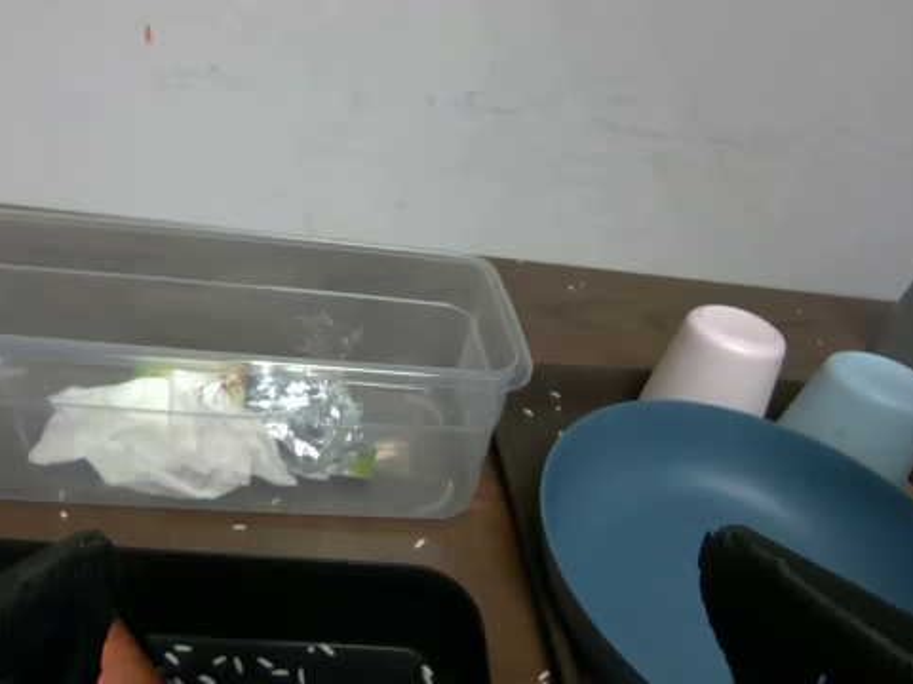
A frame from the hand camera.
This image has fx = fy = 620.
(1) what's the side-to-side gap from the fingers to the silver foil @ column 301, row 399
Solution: Left by 4.7 cm.
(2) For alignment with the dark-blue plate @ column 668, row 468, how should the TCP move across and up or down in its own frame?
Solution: Right by 14.3 cm and down by 14.2 cm.
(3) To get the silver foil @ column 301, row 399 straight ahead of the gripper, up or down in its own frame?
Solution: Down.
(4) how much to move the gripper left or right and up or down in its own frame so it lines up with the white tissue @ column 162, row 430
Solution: Left by 10.9 cm and down by 8.0 cm.
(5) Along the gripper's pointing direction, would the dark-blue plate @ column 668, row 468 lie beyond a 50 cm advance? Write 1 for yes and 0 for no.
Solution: 0
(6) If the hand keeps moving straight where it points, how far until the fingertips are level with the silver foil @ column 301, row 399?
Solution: About 15.4 cm.
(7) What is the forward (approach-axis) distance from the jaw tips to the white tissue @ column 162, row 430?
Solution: About 15.3 cm.
